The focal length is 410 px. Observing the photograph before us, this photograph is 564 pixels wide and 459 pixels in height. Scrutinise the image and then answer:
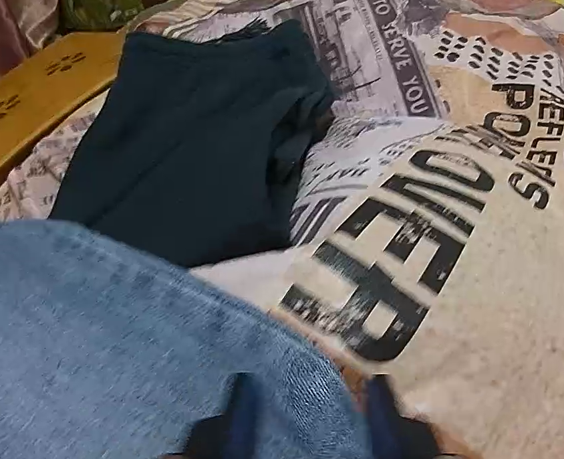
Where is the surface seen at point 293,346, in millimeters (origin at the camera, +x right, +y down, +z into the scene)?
(3, 33, 116)

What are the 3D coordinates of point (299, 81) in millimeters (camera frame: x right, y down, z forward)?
(12, -115, 309)

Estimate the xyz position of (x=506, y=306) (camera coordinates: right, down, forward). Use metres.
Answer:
(0.081, 0.026, 0.132)

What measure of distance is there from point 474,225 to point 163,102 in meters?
0.263

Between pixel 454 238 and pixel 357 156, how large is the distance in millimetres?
76

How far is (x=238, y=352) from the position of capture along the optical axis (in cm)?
12.2

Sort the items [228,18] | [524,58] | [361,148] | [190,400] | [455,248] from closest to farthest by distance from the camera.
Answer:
[190,400] → [455,248] → [361,148] → [524,58] → [228,18]

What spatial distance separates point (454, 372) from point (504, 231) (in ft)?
0.226

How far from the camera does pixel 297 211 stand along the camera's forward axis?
159 mm

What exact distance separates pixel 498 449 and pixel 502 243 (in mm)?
80

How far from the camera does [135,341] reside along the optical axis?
0.439 ft

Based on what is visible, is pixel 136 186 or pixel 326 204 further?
pixel 136 186

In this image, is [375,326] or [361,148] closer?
[375,326]

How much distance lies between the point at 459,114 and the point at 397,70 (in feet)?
0.264

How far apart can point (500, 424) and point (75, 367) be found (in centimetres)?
15.0

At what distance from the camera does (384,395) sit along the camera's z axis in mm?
100

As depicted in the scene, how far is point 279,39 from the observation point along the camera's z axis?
1.115ft

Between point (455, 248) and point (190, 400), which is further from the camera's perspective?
point (455, 248)

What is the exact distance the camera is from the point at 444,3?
1.238 feet

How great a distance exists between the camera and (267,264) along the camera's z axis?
0.141m

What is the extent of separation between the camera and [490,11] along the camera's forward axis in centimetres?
35.8

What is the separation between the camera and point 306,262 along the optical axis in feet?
0.454

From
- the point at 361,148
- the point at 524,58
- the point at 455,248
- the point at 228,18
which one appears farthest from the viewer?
the point at 228,18
